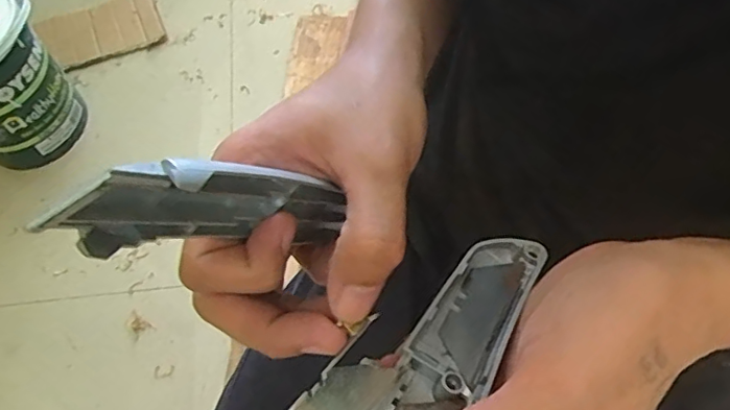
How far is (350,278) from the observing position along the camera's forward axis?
0.180 m

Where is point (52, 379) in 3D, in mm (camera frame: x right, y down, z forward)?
(-386, 216, 709)

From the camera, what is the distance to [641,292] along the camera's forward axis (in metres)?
0.167

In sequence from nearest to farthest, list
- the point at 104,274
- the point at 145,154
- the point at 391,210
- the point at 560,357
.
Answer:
1. the point at 560,357
2. the point at 391,210
3. the point at 104,274
4. the point at 145,154

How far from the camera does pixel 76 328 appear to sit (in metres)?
0.738

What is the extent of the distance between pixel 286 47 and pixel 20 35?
38.2 cm

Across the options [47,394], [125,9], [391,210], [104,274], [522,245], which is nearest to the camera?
[391,210]

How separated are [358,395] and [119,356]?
62.1 centimetres

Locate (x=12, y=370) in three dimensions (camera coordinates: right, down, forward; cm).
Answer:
(-44.7, 21.1, 72.2)

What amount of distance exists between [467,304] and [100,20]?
938mm

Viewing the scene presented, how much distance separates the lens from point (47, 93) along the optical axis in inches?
30.32

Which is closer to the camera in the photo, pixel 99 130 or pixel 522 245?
pixel 522 245

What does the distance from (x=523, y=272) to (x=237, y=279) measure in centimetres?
11.6

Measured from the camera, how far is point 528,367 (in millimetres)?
162

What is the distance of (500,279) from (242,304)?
0.333 ft

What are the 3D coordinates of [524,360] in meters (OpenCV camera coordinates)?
(0.044, 0.043, 0.166)

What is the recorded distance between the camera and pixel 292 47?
2.964ft

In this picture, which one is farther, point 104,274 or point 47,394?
point 104,274

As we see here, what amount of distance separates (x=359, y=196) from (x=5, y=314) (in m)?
0.754

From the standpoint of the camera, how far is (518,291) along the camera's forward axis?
0.228 m

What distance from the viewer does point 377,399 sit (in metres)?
0.188

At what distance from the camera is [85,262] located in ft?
2.525

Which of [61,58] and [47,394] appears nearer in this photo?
[47,394]
